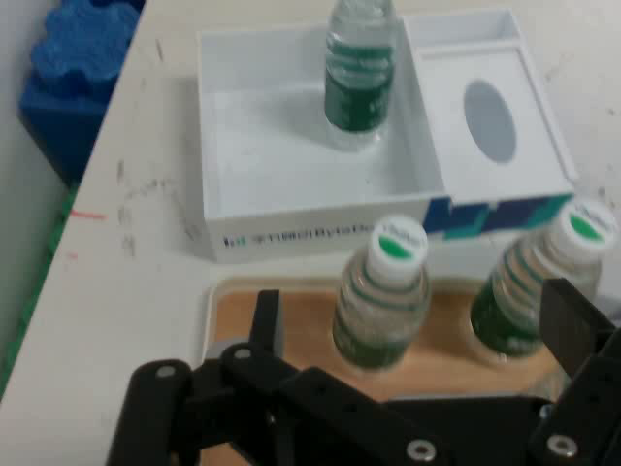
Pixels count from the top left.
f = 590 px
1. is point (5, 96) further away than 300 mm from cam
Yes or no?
Yes.
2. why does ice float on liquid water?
Ice floats because water expands as it freezes, making it less dense than the liquid.
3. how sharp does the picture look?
The picture is a bit soft and blurry, so small lettering is hard to read.
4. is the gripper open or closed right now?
The gripper is open, with its two fingers spread wide apart.
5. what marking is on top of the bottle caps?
The white caps have a green leaf-like mark with some dark lettering.
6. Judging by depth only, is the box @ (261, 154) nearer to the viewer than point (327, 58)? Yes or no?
No.
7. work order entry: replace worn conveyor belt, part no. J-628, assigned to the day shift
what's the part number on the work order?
J-628
